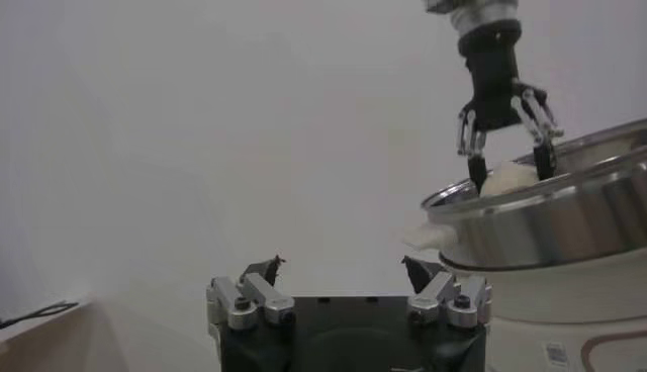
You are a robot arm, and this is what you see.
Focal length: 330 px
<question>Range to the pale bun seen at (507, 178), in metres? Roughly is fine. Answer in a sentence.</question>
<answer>From where the picture was taken, the pale bun seen at (507, 178) is about 0.35 m away.</answer>
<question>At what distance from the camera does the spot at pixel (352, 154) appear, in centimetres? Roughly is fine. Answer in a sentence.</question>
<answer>The camera sees the spot at pixel (352, 154) at a depth of 65 cm.</answer>
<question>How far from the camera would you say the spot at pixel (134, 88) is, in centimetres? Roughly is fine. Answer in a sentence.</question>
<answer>Looking through the camera, the spot at pixel (134, 88) is about 66 cm away.</answer>
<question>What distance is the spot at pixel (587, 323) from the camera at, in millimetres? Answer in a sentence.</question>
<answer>The range from the camera to the spot at pixel (587, 323) is 289 mm.</answer>
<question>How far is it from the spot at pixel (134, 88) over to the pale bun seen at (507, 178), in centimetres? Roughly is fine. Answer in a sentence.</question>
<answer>As the crow flies, the spot at pixel (134, 88) to the pale bun seen at (507, 178) is 68 cm.</answer>
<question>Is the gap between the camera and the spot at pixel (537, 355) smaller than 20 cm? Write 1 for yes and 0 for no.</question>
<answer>0</answer>
